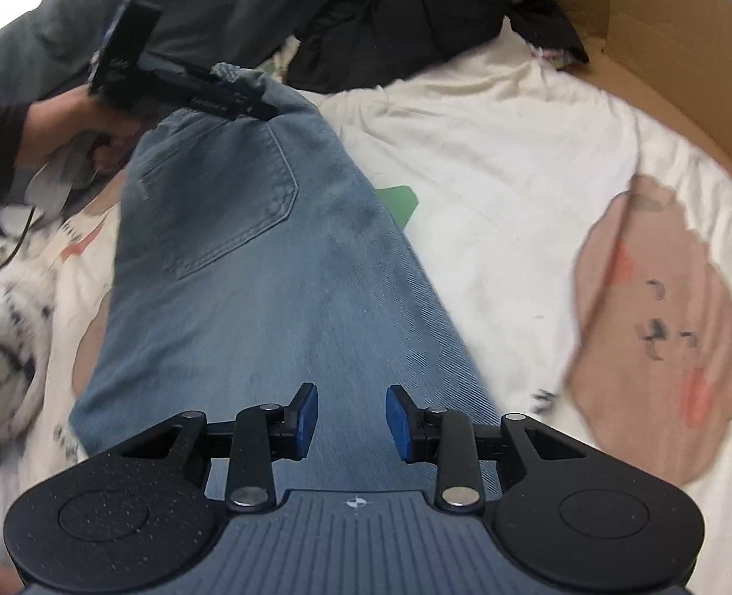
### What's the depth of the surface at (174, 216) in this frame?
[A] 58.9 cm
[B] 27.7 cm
B

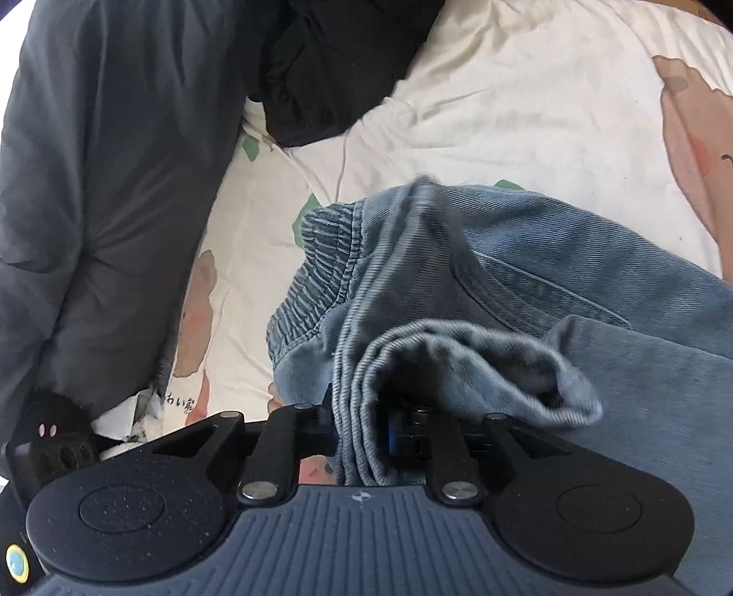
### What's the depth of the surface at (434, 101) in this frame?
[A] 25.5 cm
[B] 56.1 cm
A

